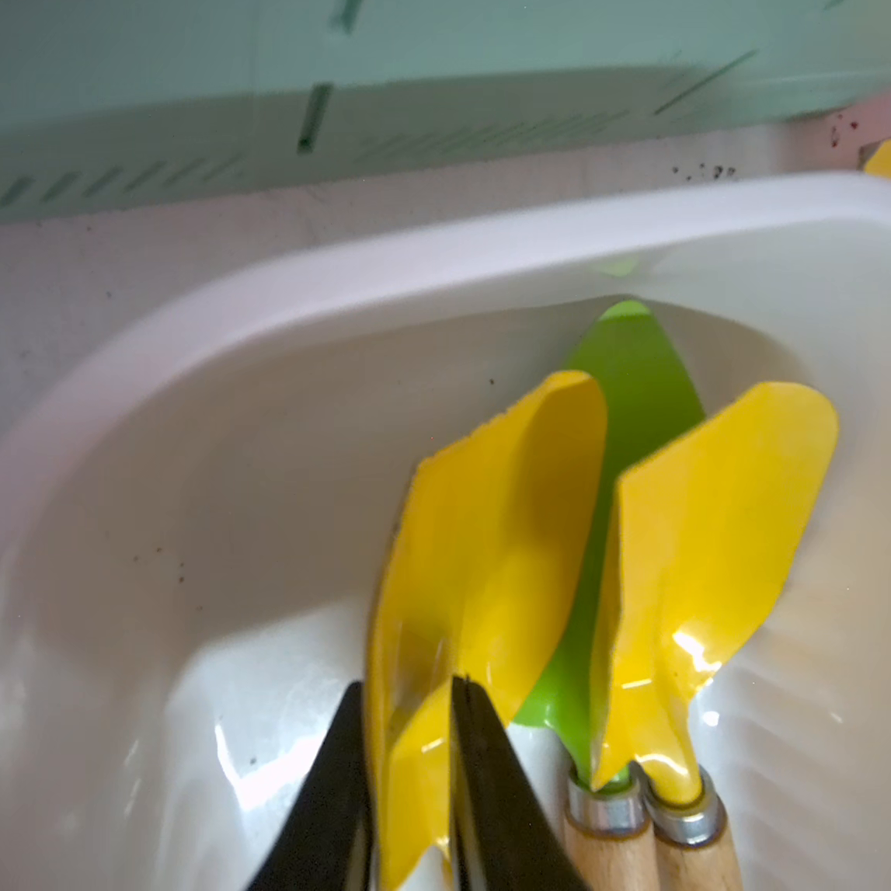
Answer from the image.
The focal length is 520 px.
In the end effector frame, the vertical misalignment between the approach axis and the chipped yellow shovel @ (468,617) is 0.006 m up.
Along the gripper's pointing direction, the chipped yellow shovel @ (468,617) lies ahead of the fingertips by 0.015 m.
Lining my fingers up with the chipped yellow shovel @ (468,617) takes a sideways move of 0.011 m to the right.
